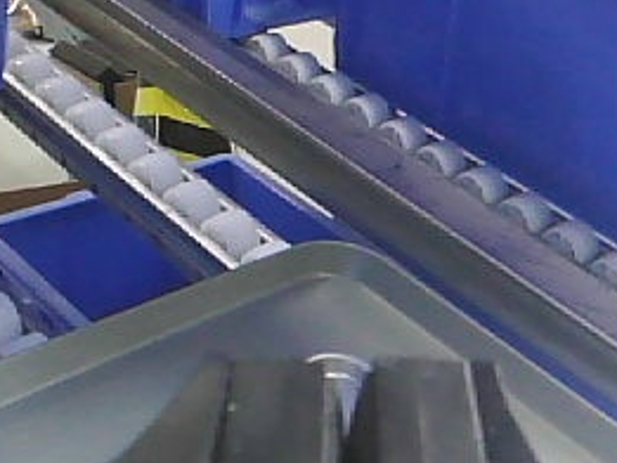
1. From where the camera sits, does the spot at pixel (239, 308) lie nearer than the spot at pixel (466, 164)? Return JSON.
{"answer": true}
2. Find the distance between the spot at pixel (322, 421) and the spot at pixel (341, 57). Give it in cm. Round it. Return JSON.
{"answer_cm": 75}
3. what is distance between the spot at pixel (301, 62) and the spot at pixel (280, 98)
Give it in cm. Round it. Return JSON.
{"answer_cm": 6}
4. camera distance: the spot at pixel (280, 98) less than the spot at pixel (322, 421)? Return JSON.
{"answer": false}
